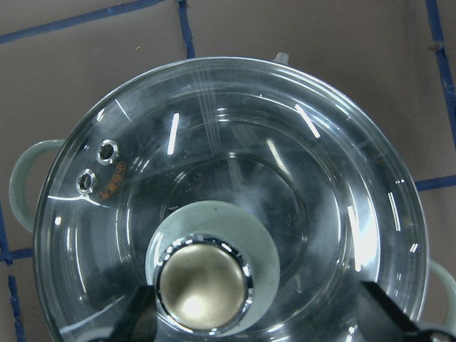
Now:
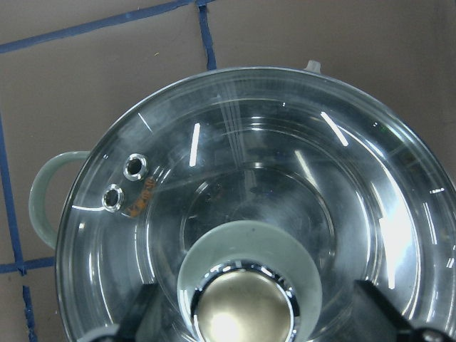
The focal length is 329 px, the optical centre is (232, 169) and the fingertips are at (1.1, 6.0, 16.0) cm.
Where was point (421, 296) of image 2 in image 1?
[385, 277]
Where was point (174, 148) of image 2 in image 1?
[152, 137]
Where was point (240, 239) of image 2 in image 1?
[203, 216]
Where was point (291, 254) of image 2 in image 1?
[251, 232]
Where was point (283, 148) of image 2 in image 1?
[257, 138]
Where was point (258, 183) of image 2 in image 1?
[234, 172]
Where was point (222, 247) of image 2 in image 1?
[186, 224]
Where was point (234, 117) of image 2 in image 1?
[210, 107]
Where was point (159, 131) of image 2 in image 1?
[132, 119]
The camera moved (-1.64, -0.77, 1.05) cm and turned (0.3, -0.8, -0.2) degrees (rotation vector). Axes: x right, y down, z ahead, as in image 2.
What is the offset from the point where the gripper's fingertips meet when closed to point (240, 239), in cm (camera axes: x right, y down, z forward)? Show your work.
In image 1: (203, 216)
Lens distortion: small
With the camera's turn undone = (203, 216) rotated by (-0.3, 0.8, 0.2) degrees = (207, 218)
Disparity in x = 207 - 240 = -33 px
Pixels from centre = 207 - 232 = -25 px
Depth = (focal length * move right - pixels from centre * move ahead) / disparity = (329 * (-1.64) - (-25) * 1.05) / (-33) = (-539.56 - (-26.25)) / (-33) = -513.31 / (-33) = 15.6 cm
Right of the camera = (x - centre x) * depth / focal length = (240 - 232) * 15.6 / 329 = 0.4 cm
Down from the camera = (y - centre y) * depth / focal length = (239 - 169) * 15.6 / 329 = 3.3 cm
Offset = (right, down, depth) - fingertips = (0.4, 3.3, 15.6) - (1.1, 6.0, 16.0) = (-0.7, -2.7, -0.4) cm
Between the fingers? no
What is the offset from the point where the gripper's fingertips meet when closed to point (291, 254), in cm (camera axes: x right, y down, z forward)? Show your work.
In image 1: (251, 232)
Lens distortion: small
With the camera's turn undone = (251, 232) rotated by (-0.3, 0.8, 0.2) degrees = (255, 234)
Disparity in x = 255 - 291 = -36 px
Pixels from centre = 255 - 232 = 23 px
Depth = (focal length * move right - pixels from centre * move ahead) / disparity = (329 * (-1.64) - 23 * 1.05) / (-36) = (-539.56 - 24.15) / (-36) = -563.71 / (-36) = 15.7 cm
Right of the camera = (x - centre x) * depth / focal length = (291 - 232) * 15.7 / 329 = 2.8 cm
Down from the camera = (y - centre y) * depth / focal length = (254 - 169) * 15.7 / 329 = 4.1 cm
Offset = (right, down, depth) - fingertips = (2.8, 4.1, 15.7) - (1.1, 6.0, 16.0) = (1.7, -1.9, -0.3) cm
Between the fingers? no
